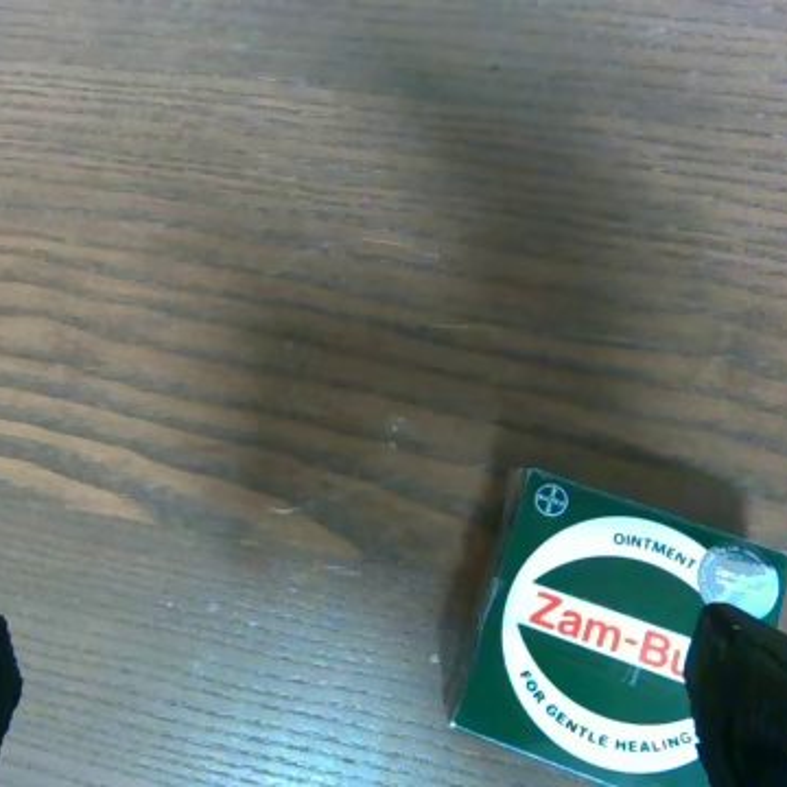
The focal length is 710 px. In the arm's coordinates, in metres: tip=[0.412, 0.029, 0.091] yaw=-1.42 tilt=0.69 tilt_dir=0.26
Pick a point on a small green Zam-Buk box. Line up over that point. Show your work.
Small green Zam-Buk box: pixel (613, 569)
Where the gripper would land: (359, 604)
Gap right in the picture ≈ 0.060 m
Gap up in the picture ≈ 0.010 m
Picture right, in the arm's axes = (cos(yaw), sin(yaw)) = (cos(-1.42), sin(-1.42)) = (0.150, -0.989)
Picture up, in the arm's axes = (-sin(yaw), cos(yaw)) = (0.989, 0.150)
Move = gap right · picture right + gap up · picture up = 0.060 · (0.150, -0.989) + 0.010 · (0.989, 0.150) = (0.019, -0.058) m
Goal = tip + move = (0.412, 0.029) + (0.019, -0.058) = (0.431, -0.029) m
Distance to move = √(0.019² + (-0.058)²) = 0.061 m
Lined up to begin with (within 0.02 m)? 0.061 ≥ 0.02, so no
